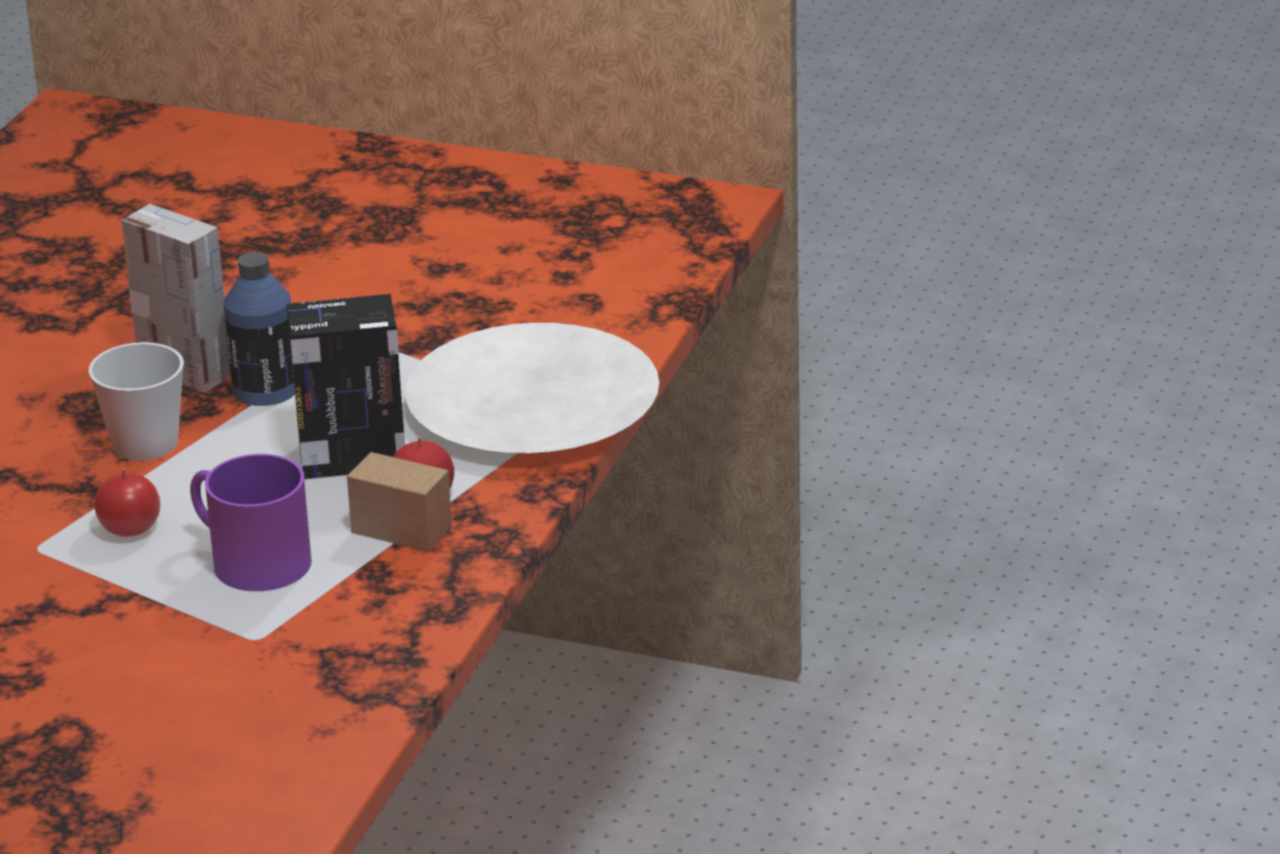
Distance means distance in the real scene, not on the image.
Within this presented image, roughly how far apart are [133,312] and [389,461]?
0.397 m

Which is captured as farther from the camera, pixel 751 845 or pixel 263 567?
pixel 751 845

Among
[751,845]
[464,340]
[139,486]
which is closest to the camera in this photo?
[139,486]

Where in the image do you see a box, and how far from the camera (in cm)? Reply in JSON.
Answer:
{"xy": [399, 501], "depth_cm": 336.6}

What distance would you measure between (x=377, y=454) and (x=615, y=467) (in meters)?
0.854

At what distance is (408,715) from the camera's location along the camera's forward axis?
316.4cm

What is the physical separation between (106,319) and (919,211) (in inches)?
70.91

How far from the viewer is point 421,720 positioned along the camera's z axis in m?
3.159

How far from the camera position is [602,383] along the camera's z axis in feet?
11.880

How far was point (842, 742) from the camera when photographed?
4.201m

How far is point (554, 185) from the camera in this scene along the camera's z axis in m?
3.995

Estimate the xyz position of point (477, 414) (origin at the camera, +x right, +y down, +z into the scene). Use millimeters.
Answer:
(-158, -12, 3580)

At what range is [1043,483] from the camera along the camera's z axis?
4.658m

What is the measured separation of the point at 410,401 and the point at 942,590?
1090mm

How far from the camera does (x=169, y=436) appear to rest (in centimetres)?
353.2

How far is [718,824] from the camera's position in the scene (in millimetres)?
4077

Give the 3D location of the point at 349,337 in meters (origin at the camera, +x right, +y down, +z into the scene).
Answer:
(-0.270, -0.083, 3.422)

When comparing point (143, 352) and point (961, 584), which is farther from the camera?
point (961, 584)
